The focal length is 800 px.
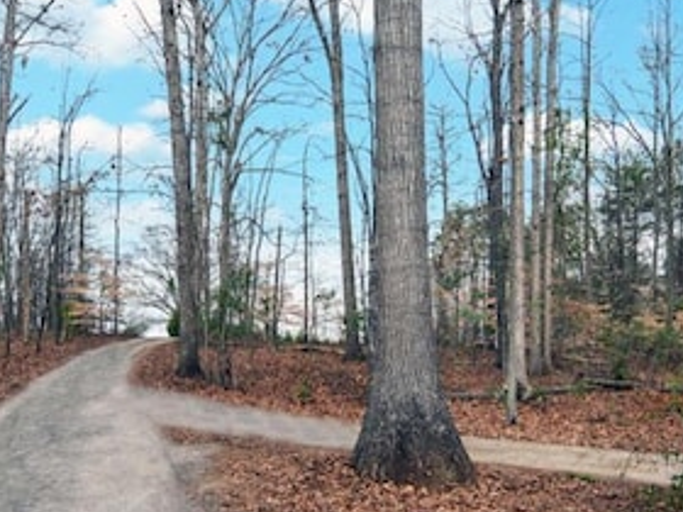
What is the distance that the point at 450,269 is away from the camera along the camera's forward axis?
92.7 feet

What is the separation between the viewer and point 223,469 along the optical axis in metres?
7.81

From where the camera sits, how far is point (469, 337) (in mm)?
27877

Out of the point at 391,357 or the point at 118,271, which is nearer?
the point at 391,357

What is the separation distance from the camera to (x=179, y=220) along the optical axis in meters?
15.8

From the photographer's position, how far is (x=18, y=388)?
14996 millimetres

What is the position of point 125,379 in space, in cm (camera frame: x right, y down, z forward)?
(-425, 244, 1609)

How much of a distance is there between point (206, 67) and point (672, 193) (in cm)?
1466

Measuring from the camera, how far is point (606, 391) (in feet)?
49.2

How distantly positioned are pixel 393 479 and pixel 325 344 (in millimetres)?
22484

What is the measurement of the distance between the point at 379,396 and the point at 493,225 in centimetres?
1364

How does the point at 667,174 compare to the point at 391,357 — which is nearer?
the point at 391,357

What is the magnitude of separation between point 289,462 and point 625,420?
6707 millimetres

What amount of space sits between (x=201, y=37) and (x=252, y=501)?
46.2ft

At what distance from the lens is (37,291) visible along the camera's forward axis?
3535 cm

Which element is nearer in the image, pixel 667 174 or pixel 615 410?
pixel 615 410

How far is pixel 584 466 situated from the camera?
28.5 ft

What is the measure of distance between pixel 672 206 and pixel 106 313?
28270 millimetres

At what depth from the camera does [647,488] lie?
7170 millimetres

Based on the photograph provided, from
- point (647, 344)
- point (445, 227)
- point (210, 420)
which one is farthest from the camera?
point (445, 227)

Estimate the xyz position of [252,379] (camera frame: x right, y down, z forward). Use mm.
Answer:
(-1816, 2551, 16667)

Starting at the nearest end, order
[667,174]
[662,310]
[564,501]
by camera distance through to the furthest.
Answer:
1. [564,501]
2. [662,310]
3. [667,174]

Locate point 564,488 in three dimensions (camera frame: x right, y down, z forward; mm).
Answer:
(2075, 2157, 7305)
